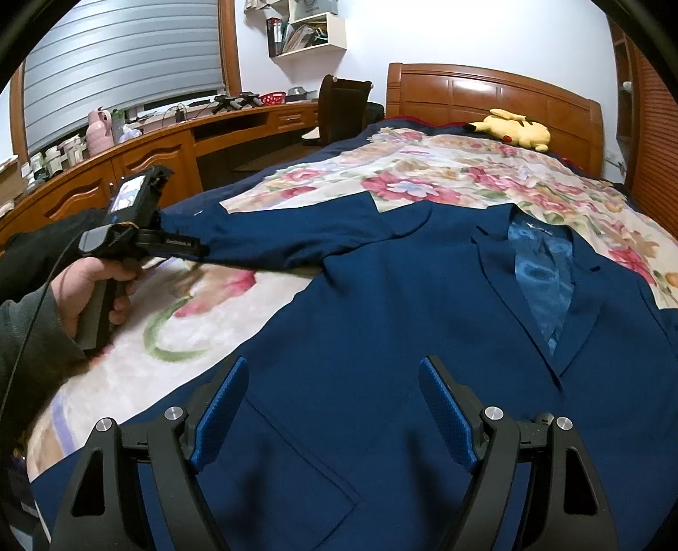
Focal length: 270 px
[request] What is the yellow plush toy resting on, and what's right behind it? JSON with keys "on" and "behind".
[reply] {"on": "bed", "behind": "wooden headboard"}
[request] Estimate the distance from the camera to the headboard at pixel (488, 92). (in m) A rough figure will do.
[reply] 1.10 metres
[request] Range to the surface at (401, 181), in m? A rough figure will do.
[reply] 0.39 metres
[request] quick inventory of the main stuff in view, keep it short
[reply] blue jacket, bed, floral bedding, yellow plush, desk, chair, wall shelf, window blind, handheld gripper
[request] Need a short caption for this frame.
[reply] Navy jacket laid out on a bed
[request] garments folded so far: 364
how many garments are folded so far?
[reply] 364 garments
[request] please estimate depth for the surface at (384, 162)
(in m) A rough figure will do.
[reply] 0.48 metres
